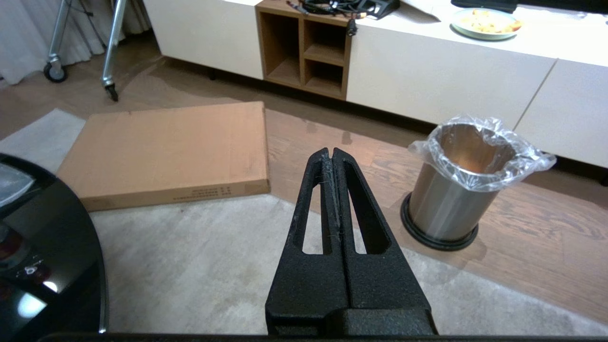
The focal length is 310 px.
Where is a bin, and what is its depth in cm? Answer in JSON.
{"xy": [463, 185], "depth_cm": 66.2}
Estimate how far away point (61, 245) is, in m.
0.442
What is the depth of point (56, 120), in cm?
139.3
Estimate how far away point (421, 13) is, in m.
1.016
